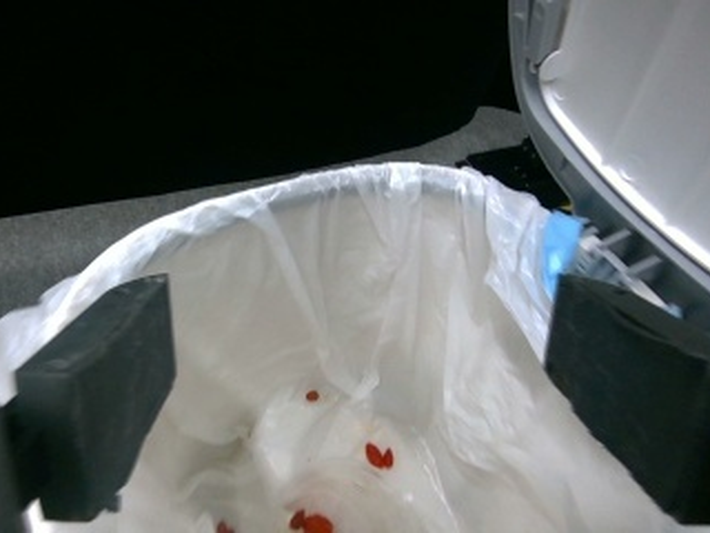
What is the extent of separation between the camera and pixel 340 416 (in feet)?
1.11

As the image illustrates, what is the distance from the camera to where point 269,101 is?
3.741 ft

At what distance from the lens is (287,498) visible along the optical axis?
0.31m

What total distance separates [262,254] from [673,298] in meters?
0.16

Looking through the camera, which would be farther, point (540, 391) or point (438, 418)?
point (438, 418)

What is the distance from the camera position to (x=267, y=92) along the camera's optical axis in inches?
43.95

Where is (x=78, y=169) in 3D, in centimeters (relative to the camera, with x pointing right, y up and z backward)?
(-67.5, 23.6, -112.3)

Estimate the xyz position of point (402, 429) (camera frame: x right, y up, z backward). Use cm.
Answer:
(3.2, -11.2, -33.3)

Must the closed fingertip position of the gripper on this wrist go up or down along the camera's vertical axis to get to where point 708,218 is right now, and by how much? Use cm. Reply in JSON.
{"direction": "up", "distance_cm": 2.2}

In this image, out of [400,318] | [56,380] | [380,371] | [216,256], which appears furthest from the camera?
[380,371]

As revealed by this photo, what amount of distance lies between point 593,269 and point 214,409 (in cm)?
22.6

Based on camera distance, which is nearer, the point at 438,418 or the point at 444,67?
the point at 438,418

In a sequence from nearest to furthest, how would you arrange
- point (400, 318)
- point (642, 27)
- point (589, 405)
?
1. point (589, 405)
2. point (642, 27)
3. point (400, 318)

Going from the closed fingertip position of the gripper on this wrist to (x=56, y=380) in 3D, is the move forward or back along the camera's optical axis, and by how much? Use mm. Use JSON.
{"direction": "back", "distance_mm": 54}

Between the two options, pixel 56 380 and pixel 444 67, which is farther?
pixel 444 67

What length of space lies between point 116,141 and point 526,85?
1114mm

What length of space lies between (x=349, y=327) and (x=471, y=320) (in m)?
0.08

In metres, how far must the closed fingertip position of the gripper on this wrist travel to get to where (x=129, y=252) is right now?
0.10

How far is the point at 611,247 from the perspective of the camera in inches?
7.35

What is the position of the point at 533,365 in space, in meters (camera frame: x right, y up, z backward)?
(0.076, -0.042, -0.213)

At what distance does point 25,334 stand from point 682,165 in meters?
0.22

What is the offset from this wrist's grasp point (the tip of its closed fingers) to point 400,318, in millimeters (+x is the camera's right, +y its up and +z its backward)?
(27, -24, -177)

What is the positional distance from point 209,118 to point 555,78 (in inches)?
41.57

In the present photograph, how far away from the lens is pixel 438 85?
1274 millimetres

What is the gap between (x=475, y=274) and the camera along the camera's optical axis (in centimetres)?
23.5

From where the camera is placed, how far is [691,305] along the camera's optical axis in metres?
0.18

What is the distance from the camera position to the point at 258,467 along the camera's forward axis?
319 millimetres
